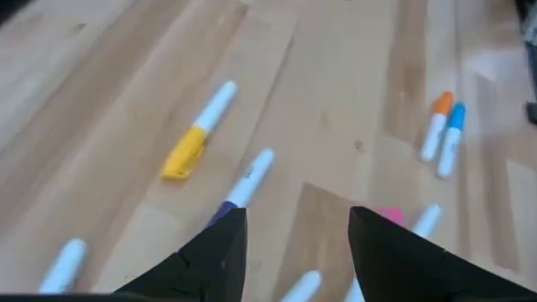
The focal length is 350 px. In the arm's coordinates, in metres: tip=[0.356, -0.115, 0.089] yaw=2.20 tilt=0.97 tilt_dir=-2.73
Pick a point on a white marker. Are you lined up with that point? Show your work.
White marker: at (64, 270)
Spot straight below the gripper: (235, 297)
Offset right in the picture ≈ -0.083 m
Offset up in the picture ≈ 0.003 m
Picture right, in the arm's axes = (cos(yaw), sin(yaw)) = (cos(2.20), sin(2.20)) = (-0.589, 0.808)
Picture up, in the arm's axes = (-sin(yaw), cos(yaw)) = (-0.808, -0.589)
Move = offset right × picture right + offset up × picture up = -0.083 × (-0.589, 0.808) + 0.003 × (-0.808, -0.589) = (0.046, -0.069) m
New position = tip + move = (0.356, -0.115) + (0.046, -0.069) = (0.402, -0.184) m
Distance to move = √(0.046² + (-0.069)²) = 0.083 m
Lined up (within 0.02 m)? 0.083 ≥ 0.02, so no
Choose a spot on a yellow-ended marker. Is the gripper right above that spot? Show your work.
Yellow-ended marker: at (187, 151)
Spot straight below the gripper: (235, 297)
Offset right in the picture ≈ -0.036 m
Offset up in the picture ≈ 0.078 m
Picture right, in the arm's axes = (cos(yaw), sin(yaw)) = (cos(2.20), sin(2.20)) = (-0.589, 0.808)
Picture up, in the arm's axes = (-sin(yaw), cos(yaw)) = (-0.808, -0.589)
Move = offset right × picture right + offset up × picture up = -0.036 × (-0.589, 0.808) + 0.078 × (-0.808, -0.589) = (-0.042, -0.075) m
New position = tip + move = (0.356, -0.115) + (-0.042, -0.075) = (0.314, -0.190) m
Distance to move = √((-0.042)² + (-0.075)²) = 0.086 m
Lined up (within 0.02 m)? 0.086 ≥ 0.02, so no
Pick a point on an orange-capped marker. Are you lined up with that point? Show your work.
Orange-capped marker: at (444, 101)
Spot straight below the gripper: (235, 297)
Offset right in the picture ≈ 0.180 m
Offset up in the picture ≈ 0.177 m
Picture right, in the arm's axes = (cos(yaw), sin(yaw)) = (cos(2.20), sin(2.20)) = (-0.589, 0.808)
Picture up, in the arm's axes = (-sin(yaw), cos(yaw)) = (-0.808, -0.589)
Move = offset right × picture right + offset up × picture up = 0.180 × (-0.589, 0.808) + 0.177 × (-0.808, -0.589) = (-0.249, 0.041) m
New position = tip + move = (0.356, -0.115) + (-0.249, 0.041) = (0.107, -0.074) m
Distance to move = √((-0.249)² + 0.041²) = 0.252 m
Lined up (within 0.02 m)? 0.252 ≥ 0.02, so no
